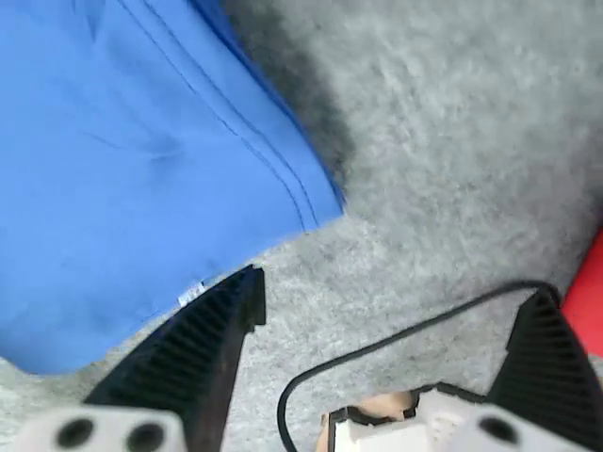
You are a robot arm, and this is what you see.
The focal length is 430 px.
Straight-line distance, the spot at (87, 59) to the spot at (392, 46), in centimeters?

10.1 centimeters

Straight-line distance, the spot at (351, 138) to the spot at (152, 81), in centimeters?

7.3 centimeters

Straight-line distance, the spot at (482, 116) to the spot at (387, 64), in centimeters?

4.0 centimeters

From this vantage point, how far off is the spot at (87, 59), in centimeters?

14.4 centimeters

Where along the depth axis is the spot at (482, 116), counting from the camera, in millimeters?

153 millimeters

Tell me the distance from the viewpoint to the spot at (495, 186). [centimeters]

16.9 centimeters

